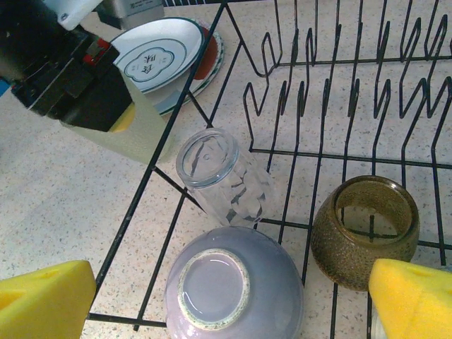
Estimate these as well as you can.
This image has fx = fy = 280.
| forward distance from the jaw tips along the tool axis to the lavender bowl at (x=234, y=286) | 0.061 meters |
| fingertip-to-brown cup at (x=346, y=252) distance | 0.115 meters |
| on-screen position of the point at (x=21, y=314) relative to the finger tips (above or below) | below |
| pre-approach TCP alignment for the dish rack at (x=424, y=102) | right: 0.217 meters and up: 0.007 meters |
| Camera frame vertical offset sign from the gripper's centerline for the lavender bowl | down |
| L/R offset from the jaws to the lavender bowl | right: 0.003 meters |
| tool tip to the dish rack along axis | 0.240 meters |
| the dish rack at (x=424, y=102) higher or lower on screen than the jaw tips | higher |
